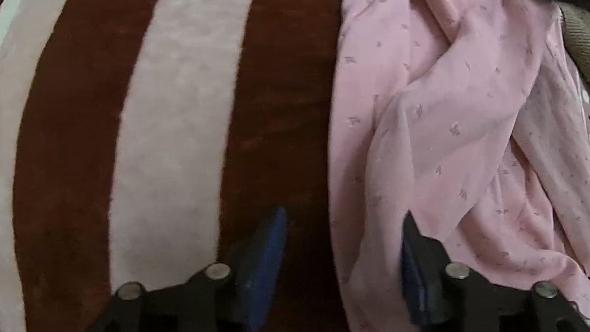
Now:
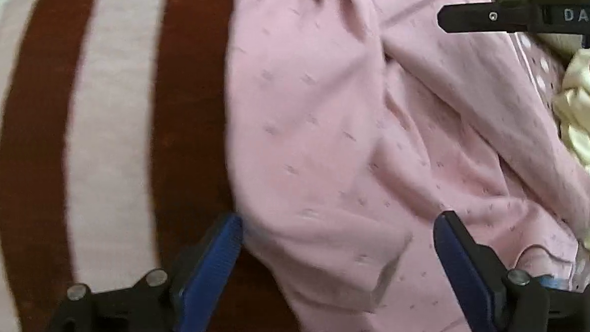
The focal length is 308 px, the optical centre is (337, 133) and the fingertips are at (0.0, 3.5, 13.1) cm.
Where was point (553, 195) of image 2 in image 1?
[587, 254]
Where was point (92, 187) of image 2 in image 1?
[146, 180]
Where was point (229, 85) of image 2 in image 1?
[337, 98]
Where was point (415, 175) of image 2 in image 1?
[490, 221]
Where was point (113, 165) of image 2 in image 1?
[175, 158]
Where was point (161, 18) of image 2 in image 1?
out of view
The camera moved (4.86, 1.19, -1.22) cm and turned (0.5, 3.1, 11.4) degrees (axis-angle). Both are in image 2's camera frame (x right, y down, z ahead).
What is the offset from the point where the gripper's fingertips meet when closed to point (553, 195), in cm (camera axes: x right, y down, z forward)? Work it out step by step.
Same point in image 1: (587, 254)
Lens distortion: too large to triangulate
Depth by eye ≈ 23.0 cm
Right of the camera ≈ 20.0 cm
Down from the camera ≈ 5.7 cm
From the fingertips = (right, down, depth) - fingertips = (20.0, 5.7, 23.0) - (0.0, 3.5, 13.1) = (20.0, 2.2, 9.9) cm
Between the fingers? no
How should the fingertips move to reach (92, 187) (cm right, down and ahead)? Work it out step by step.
Same point in image 1: (146, 180)
Lens distortion: too large to triangulate
Depth by eye ≈ 13.5 cm
Right of the camera ≈ -14.2 cm
Down from the camera ≈ 3.1 cm
From the fingertips = (right, down, depth) - fingertips = (-14.2, 3.1, 13.5) - (0.0, 3.5, 13.1) = (-14.2, -0.4, 0.4) cm
Between the fingers? no
